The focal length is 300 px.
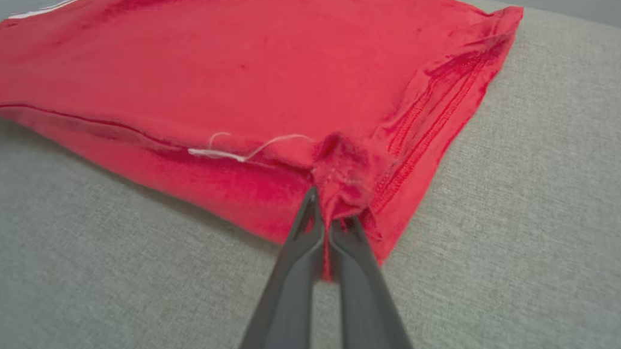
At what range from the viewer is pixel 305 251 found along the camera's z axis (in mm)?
75

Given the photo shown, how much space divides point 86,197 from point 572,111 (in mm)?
331

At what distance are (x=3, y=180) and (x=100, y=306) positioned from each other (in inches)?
5.20

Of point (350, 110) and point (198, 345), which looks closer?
point (198, 345)

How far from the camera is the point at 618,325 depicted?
0.429 ft

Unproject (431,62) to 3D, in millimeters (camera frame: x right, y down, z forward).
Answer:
(84, -78, 203)

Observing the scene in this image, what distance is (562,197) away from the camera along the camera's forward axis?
16.4cm

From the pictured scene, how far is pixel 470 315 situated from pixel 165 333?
0.491 feet

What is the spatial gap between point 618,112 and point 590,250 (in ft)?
0.39

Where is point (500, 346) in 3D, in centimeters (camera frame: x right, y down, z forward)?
(8.6, 7.9, 13.2)

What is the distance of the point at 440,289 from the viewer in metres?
0.14

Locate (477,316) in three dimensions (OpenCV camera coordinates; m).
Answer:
(0.079, 0.067, 0.138)

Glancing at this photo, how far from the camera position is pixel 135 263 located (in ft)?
0.54

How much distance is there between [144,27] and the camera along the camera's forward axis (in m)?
0.27

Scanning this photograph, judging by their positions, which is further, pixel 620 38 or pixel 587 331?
pixel 620 38

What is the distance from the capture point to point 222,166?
166 millimetres

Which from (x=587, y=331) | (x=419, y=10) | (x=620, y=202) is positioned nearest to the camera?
(x=587, y=331)

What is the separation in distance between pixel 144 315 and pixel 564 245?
0.731 ft

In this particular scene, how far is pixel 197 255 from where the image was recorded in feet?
0.54

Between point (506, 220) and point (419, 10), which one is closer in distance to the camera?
point (506, 220)

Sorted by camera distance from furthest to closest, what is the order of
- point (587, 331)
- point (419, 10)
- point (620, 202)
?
point (419, 10) → point (620, 202) → point (587, 331)

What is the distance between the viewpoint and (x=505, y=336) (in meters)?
0.13
